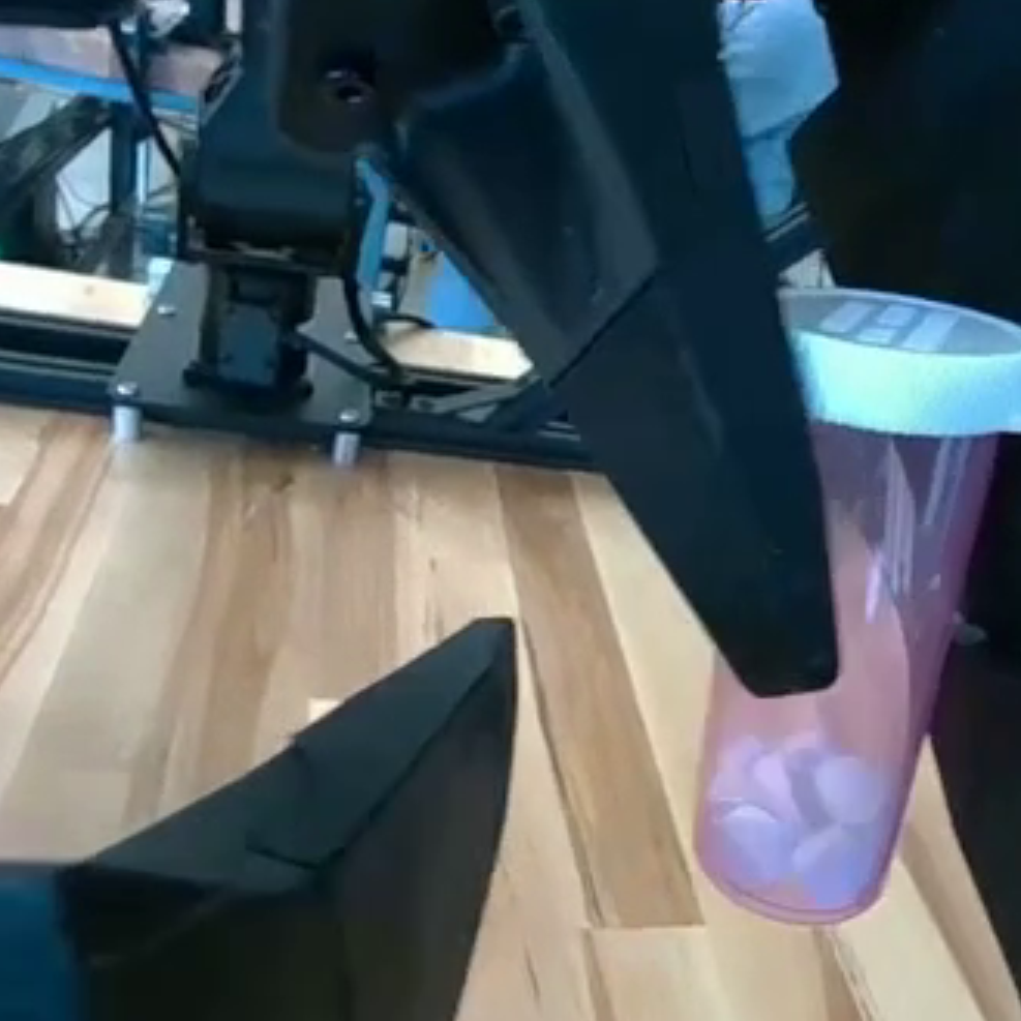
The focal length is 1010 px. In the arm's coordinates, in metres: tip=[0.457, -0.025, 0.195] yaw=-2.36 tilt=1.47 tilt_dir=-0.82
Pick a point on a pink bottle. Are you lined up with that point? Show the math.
Pink bottle: pixel (913, 367)
Spot straight below the gripper: (741, 671)
Offset right in the image ≈ 0.002 m
Offset up in the image ≈ -0.012 m, ignoring height (the point only appears above the landing spot because of the viewpoint)
Image right, in the arm's axes = (cos(yaw), sin(yaw)) = (cos(-2.36), sin(-2.36)) = (-0.710, -0.704)
Image up, in the arm's axes = (-sin(yaw), cos(yaw)) = (0.704, -0.710)
Move = offset right × image right + offset up × image up = 0.002 × (-0.710, -0.704) + (-0.012) × (0.704, -0.710) = (-0.010, 0.007) m
Goal = tip + move = (0.457, -0.025) + (-0.010, 0.007) = (0.447, -0.018) m
Length of the move = √((-0.010)² + 0.007²) = 0.012 m
Lined up (within 0.02 m)? 0.012 < 0.02, so yes
